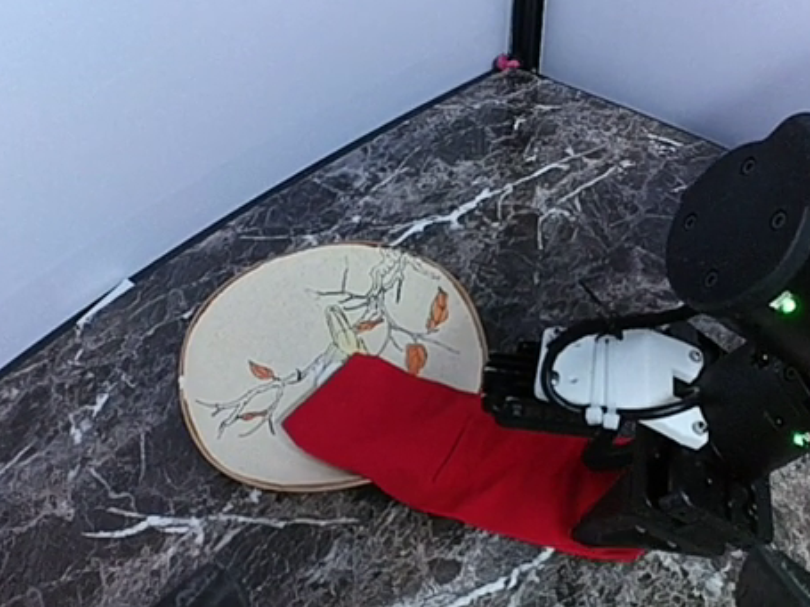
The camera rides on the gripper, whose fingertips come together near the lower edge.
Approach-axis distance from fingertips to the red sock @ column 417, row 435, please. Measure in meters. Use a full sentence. For the fingertips to be even with the red sock @ column 417, row 435, the arm must advance 0.200 meters.
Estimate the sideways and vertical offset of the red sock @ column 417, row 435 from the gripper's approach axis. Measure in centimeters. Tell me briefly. It's 3.7 centimeters left and 12.6 centimeters down.
